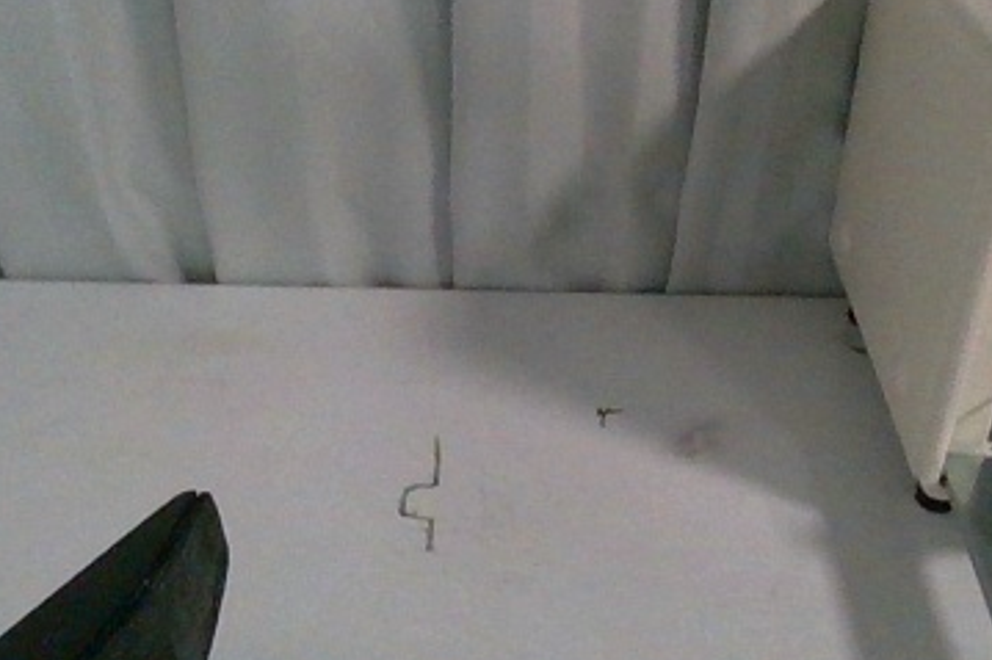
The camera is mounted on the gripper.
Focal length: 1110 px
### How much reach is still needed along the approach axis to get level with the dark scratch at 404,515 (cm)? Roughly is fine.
28

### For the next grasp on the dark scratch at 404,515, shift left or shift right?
left

